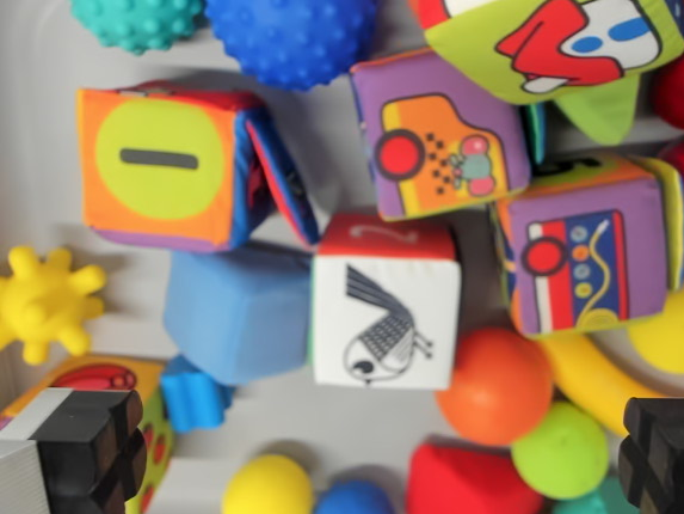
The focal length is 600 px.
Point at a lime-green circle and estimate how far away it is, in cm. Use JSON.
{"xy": [561, 458], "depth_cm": 38.3}
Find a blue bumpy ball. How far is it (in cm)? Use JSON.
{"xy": [293, 20], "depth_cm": 28.3}
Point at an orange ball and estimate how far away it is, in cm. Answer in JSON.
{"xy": [497, 398], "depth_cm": 35.8}
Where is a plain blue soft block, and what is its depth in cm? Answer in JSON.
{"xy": [236, 305], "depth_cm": 35.8}
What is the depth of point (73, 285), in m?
0.376
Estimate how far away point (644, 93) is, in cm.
36.4
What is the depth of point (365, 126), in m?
0.296
